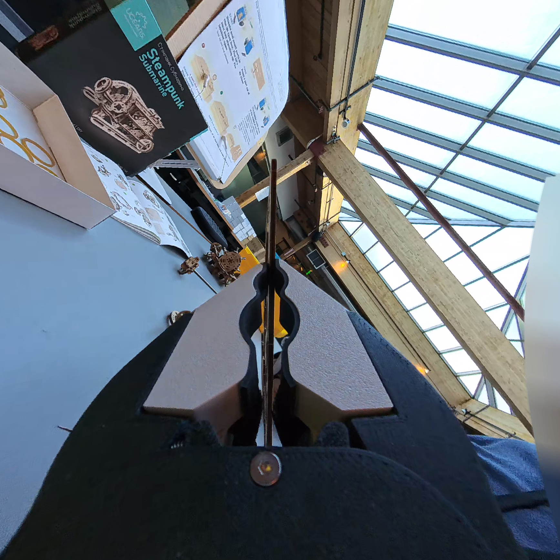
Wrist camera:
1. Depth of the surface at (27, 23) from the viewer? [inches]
It's 35.4in away.
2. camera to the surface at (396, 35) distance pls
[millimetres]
About 3827mm.
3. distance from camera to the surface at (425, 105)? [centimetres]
462.5cm from the camera.
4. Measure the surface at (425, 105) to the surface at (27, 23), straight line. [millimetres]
roughly 5429mm
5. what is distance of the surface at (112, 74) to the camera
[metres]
Depth: 0.328m.
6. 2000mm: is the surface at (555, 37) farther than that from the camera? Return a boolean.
true
